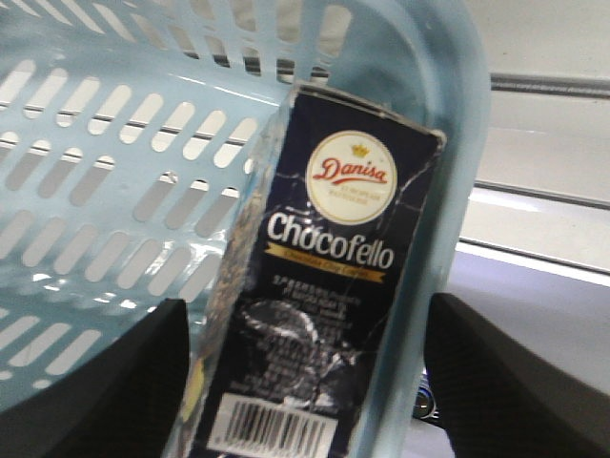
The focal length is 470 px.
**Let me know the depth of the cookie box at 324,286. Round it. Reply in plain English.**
Close to 12 cm.

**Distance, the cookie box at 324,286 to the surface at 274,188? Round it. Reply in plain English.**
It comes to 3 cm.

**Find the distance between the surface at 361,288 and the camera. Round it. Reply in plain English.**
Close to 12 cm.

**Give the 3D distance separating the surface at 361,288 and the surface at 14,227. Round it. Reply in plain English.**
Approximately 23 cm.

